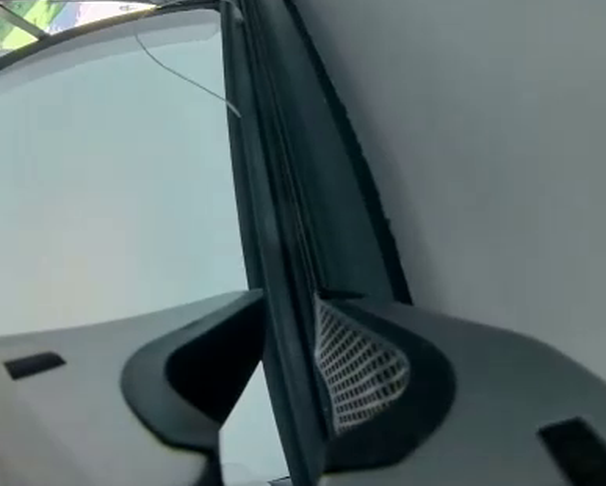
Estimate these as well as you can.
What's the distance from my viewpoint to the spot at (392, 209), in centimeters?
Approx. 27.0 cm.
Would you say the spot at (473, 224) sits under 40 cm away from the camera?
Yes.
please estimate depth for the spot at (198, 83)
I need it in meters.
Approx. 0.316 m.
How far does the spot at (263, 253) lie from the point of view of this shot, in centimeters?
Approx. 18.8 cm.
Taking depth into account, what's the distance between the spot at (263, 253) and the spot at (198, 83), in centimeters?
Approx. 33.5 cm.
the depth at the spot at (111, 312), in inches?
Approx. 9.8 in.
